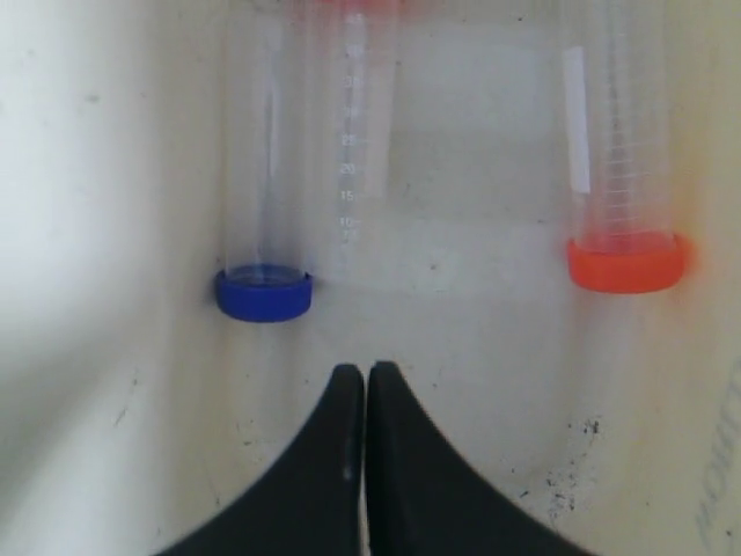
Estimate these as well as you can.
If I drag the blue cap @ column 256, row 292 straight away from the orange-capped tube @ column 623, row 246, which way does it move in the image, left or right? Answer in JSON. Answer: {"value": "left"}
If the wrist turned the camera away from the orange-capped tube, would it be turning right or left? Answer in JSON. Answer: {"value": "left"}
